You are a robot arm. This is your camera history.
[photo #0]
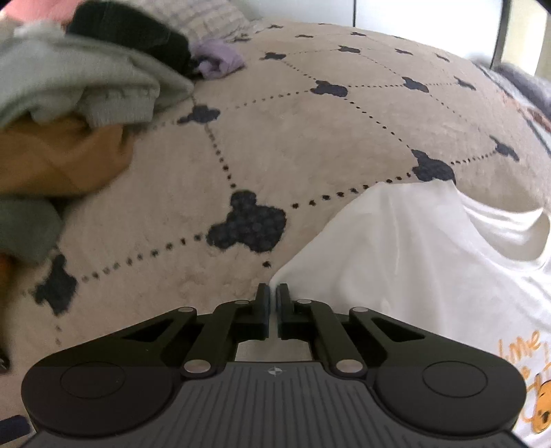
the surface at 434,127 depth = 269 millimetres
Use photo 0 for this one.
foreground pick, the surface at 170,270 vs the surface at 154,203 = the surface at 170,270
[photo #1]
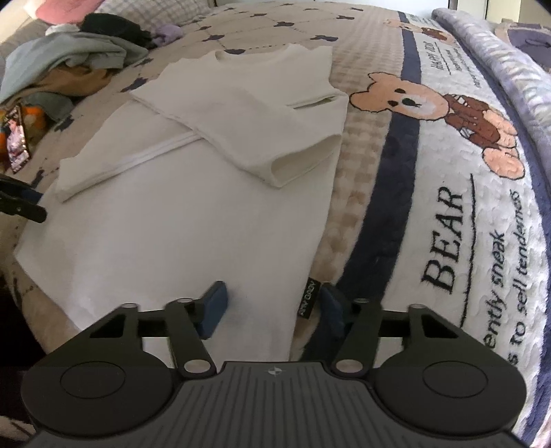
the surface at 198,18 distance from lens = 829 millimetres
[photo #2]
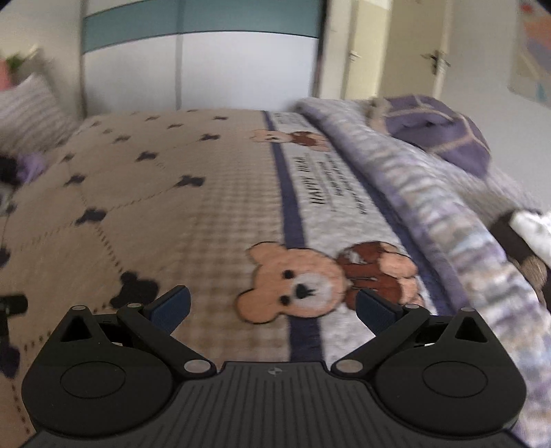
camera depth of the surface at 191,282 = 283 millimetres
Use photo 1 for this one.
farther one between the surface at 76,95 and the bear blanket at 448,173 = the surface at 76,95
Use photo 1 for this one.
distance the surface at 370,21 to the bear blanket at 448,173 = 708 millimetres
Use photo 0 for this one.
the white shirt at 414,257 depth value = 141 millimetres
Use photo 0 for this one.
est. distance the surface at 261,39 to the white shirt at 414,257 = 899 millimetres
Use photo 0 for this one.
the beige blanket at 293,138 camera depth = 294 millimetres
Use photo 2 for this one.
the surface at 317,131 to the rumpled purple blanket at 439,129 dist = 440 millimetres
